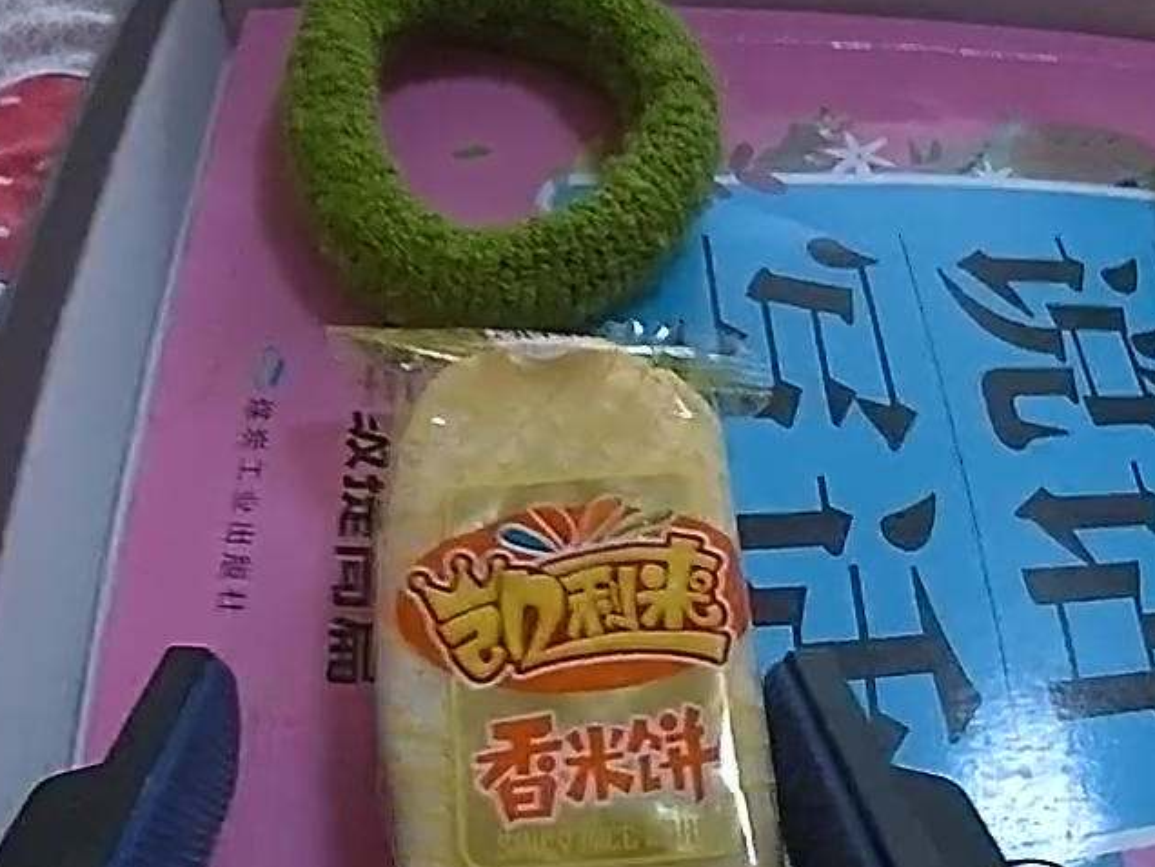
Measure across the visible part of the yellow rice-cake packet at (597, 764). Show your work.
True size: about 3.8 cm
Endpoints: (384, 763), (769, 766)
Size in pixels = sqrt((769 - 384)^2 + (766 - 763)^2) = 385 px
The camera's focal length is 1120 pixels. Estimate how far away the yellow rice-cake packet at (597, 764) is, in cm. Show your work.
Distance from the camera = focal length * true size / size in pixels = 1120 * 3.8 / 385 = 11.1 cm
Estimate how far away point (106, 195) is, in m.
0.157
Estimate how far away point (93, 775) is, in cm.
9.1
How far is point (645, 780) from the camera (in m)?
0.102
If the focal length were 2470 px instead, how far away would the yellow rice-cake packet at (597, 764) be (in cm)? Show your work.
Distance from the camera = focal length * true size / size in pixels = 2470 * 3.8 / 385 = 24.4 cm
